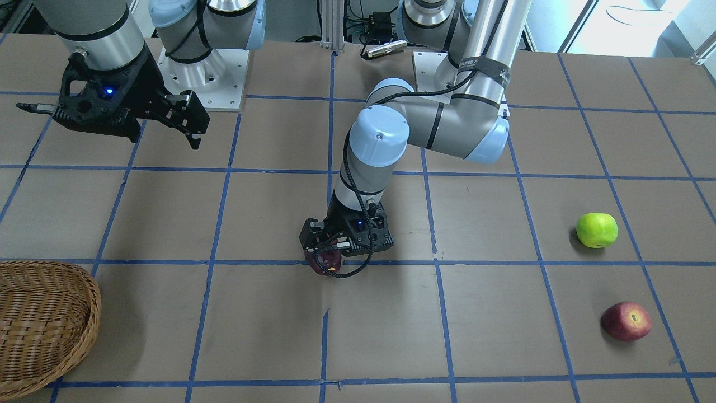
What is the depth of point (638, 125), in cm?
109.7
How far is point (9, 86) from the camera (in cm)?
105.1
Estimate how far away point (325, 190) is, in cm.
94.4
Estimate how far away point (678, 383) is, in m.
0.767
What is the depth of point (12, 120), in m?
1.000
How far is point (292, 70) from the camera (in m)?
1.145
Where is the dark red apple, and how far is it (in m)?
(331, 259), 0.785 m
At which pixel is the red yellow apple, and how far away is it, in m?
(627, 321), 0.757 m
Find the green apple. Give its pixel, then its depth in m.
(596, 230), 0.846 m
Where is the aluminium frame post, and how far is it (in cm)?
(333, 12), 109.0 cm
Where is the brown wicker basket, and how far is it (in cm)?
(50, 310), 75.7 cm
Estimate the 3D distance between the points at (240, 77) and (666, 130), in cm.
120.9
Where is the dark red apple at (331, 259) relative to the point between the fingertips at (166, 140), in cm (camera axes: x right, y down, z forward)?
23.4, 20.9, 19.6
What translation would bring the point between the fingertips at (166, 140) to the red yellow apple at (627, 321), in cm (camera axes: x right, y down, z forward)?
81.1, 32.4, 16.9
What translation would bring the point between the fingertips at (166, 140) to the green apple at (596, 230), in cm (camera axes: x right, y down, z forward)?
80.5, 15.4, 25.7
